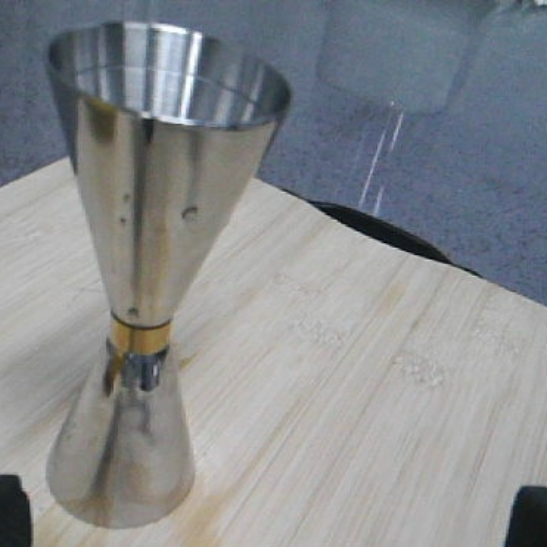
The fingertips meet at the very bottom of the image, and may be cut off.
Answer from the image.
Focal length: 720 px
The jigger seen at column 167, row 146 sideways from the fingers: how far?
left 0.7 in

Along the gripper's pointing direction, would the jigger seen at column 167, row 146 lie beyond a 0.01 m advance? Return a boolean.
true

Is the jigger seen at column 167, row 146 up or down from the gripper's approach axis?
up

